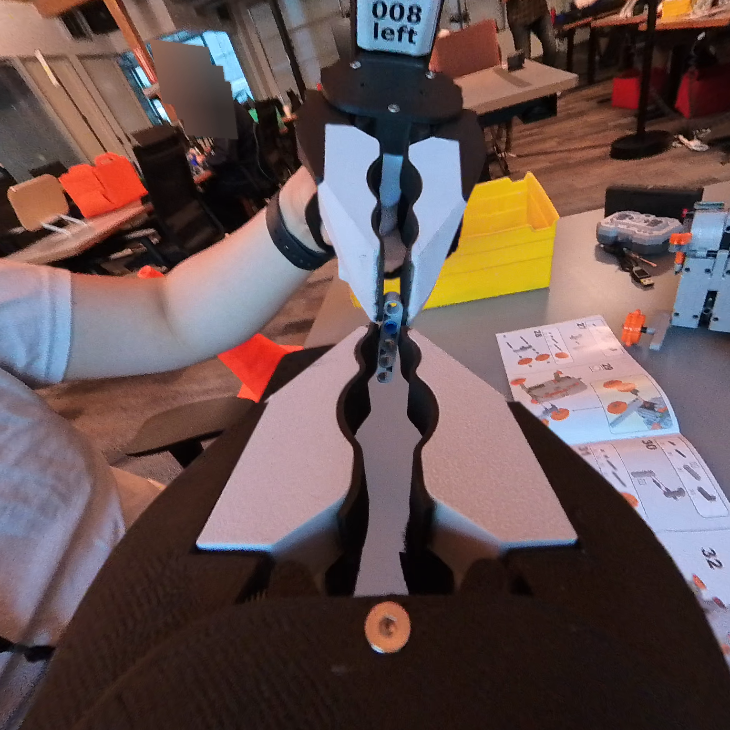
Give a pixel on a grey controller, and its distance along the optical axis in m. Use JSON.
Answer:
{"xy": [634, 226], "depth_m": 0.506}

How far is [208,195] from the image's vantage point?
3546 millimetres

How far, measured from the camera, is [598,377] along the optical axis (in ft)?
1.182

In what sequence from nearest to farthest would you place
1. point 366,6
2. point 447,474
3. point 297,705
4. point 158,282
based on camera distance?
point 297,705 → point 447,474 → point 366,6 → point 158,282

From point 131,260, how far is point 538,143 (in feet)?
11.866

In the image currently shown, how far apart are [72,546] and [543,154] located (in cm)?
396.8

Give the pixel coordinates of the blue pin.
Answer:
[390, 326]

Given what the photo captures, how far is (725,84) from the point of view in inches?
101.44

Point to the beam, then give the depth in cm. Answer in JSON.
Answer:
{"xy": [387, 361], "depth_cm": 14.8}

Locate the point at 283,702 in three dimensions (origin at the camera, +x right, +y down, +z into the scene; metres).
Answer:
(-0.009, 0.038, 0.045)

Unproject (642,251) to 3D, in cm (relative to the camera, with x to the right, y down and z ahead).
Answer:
(38.6, -15.7, 49.8)

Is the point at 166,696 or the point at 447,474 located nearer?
the point at 166,696

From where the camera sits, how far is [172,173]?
2.384 meters

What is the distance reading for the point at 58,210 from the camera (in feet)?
8.737

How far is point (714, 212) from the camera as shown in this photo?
323 millimetres

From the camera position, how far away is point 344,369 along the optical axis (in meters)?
0.108

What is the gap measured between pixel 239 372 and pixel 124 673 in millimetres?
1527

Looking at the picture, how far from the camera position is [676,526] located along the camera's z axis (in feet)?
0.826

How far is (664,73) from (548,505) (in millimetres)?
4683

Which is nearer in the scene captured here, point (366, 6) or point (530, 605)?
point (530, 605)
